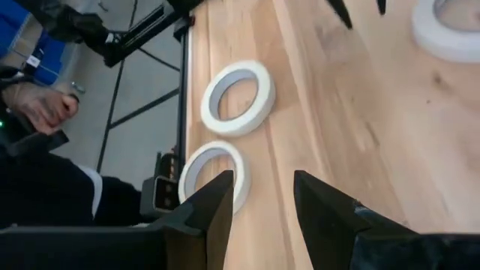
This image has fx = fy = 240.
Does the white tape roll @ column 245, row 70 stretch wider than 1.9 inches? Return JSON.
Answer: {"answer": true}
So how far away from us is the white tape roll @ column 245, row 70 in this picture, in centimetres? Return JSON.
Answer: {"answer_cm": 34.5}
